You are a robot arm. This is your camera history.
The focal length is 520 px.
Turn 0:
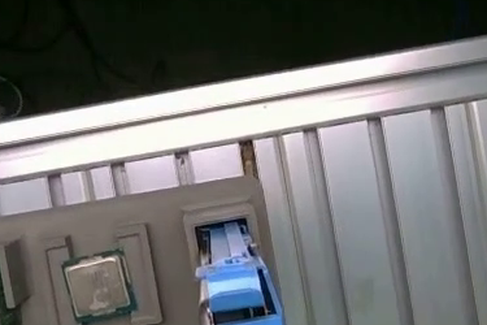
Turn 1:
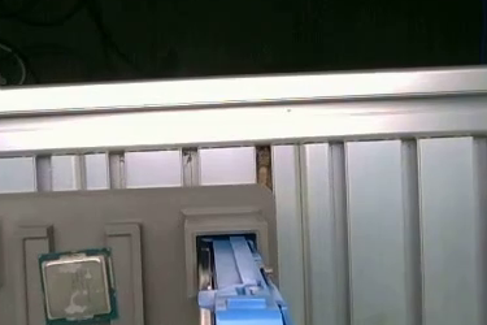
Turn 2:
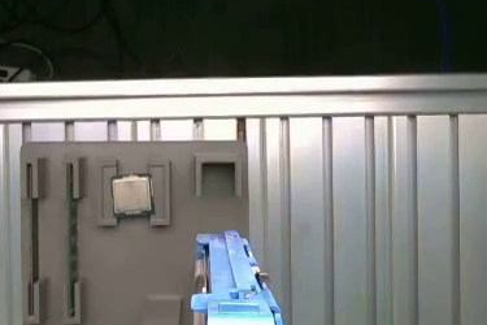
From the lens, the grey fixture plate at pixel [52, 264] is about 46 centimeters away.
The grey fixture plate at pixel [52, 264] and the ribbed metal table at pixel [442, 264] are 36 centimeters apart.
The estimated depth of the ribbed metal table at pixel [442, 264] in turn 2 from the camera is 48 centimeters.
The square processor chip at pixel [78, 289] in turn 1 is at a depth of 26 centimeters.
